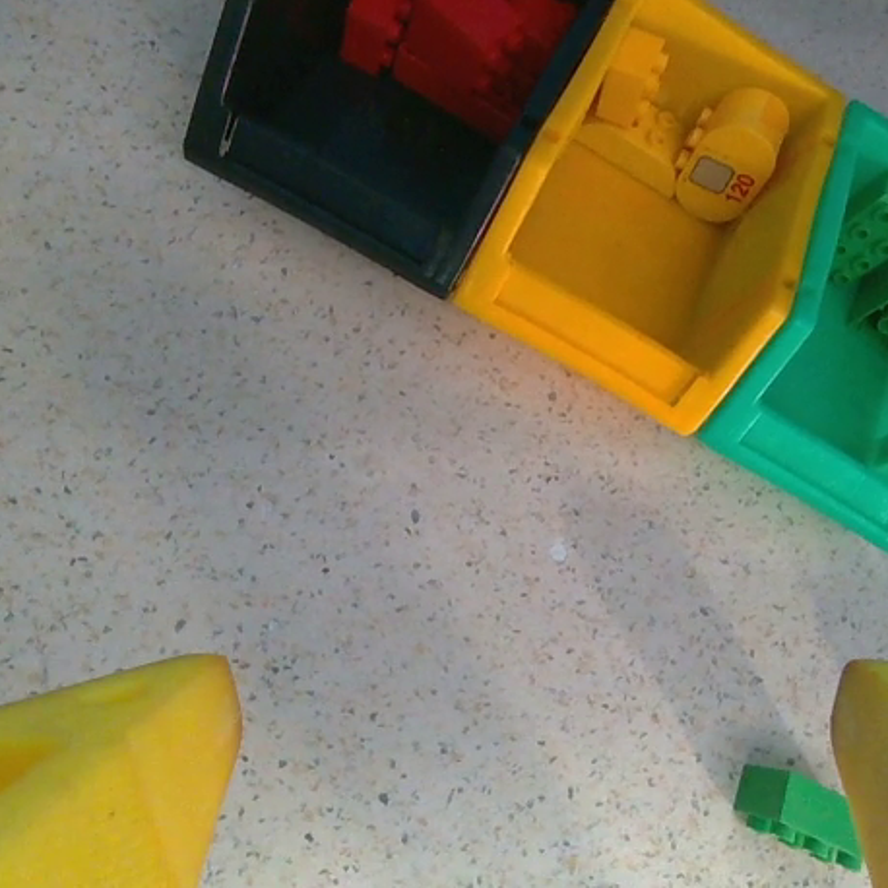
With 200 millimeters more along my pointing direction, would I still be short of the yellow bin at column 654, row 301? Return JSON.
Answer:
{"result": true}
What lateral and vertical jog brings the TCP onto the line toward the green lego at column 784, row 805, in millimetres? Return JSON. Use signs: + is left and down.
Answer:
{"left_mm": -97, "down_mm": 190}
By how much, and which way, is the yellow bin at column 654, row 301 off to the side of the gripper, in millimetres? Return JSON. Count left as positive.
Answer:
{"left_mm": -59}
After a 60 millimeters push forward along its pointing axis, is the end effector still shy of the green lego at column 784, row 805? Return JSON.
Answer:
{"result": true}
